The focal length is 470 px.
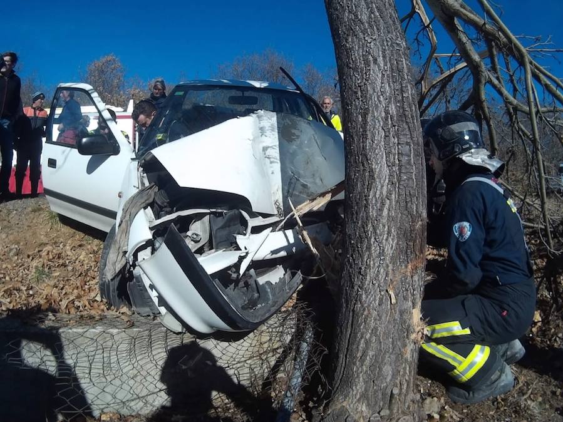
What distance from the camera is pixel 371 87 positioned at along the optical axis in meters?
2.66

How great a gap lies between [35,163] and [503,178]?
6.82 meters

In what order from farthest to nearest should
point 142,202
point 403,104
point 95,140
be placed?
1. point 95,140
2. point 142,202
3. point 403,104

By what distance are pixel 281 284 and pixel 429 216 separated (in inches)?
51.0

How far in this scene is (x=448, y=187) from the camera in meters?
3.46

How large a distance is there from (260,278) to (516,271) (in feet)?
5.84

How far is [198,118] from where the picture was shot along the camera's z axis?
15.5ft

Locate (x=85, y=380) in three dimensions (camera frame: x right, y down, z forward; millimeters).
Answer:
(-1427, 1238, 3454)

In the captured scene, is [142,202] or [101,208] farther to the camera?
[101,208]

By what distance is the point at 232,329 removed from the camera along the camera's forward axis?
3287mm

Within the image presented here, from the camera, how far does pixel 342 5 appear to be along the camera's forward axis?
2.71 metres

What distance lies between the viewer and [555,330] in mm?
3916

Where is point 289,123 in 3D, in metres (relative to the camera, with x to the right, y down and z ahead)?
(0.07, -0.77, 4.16)

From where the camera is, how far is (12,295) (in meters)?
4.73

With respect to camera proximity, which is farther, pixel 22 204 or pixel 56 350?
pixel 22 204

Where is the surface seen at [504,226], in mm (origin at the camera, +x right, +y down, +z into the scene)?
(1432, 103, 3044)

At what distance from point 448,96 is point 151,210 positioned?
130 inches

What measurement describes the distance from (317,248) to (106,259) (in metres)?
1.79

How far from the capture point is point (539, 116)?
147 inches

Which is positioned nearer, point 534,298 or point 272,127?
point 534,298

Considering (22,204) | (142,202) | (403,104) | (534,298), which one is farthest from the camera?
(22,204)

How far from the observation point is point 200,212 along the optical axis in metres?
3.67

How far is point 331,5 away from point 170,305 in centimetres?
222
